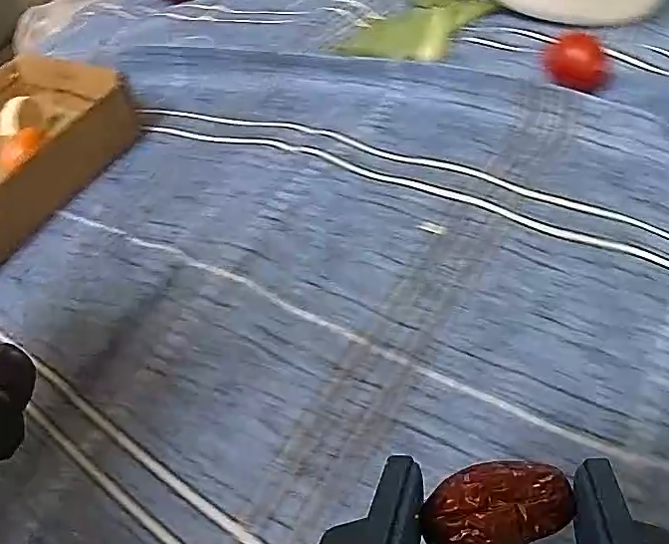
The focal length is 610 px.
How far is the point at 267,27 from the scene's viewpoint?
0.398 meters

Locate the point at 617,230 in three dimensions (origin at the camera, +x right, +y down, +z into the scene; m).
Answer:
(0.098, -0.016, 0.197)

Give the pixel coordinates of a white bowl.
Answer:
(640, 1)

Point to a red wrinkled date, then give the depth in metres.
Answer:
(498, 508), 0.106 metres

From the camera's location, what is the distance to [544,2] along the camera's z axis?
29.6 cm

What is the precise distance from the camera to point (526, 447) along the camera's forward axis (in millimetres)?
153

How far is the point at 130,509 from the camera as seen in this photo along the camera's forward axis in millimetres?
172

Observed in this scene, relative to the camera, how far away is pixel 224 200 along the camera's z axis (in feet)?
0.864

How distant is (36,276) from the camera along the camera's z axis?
0.269 metres

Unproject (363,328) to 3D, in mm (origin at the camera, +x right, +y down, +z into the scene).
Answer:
(9, 18, 196)

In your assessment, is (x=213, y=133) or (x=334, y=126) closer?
(x=334, y=126)

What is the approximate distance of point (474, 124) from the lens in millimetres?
259

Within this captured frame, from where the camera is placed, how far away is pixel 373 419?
17.2cm

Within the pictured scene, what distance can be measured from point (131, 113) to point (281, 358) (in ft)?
0.638

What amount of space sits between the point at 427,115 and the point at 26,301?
0.203 metres

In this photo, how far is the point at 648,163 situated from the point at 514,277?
82 mm

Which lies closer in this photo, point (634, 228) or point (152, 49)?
point (634, 228)

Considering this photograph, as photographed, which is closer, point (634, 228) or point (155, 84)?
point (634, 228)

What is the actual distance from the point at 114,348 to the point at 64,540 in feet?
0.246
